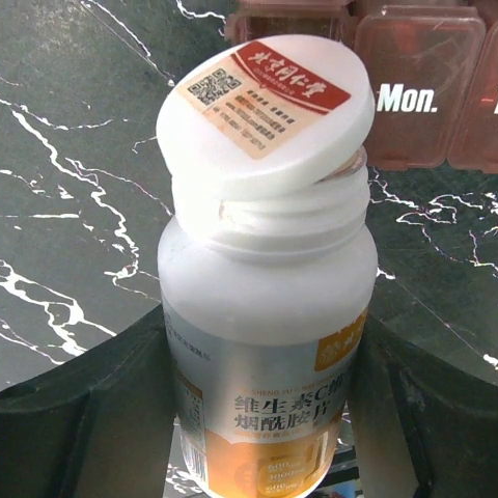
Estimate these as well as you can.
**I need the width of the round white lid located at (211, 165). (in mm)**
roughly 37 millimetres

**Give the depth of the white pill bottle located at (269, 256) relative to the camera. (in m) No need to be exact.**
Around 0.08 metres.

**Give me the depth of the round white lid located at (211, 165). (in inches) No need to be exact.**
Estimated at 3 inches.

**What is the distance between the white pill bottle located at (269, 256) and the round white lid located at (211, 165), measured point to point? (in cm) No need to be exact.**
approx 2 centimetres

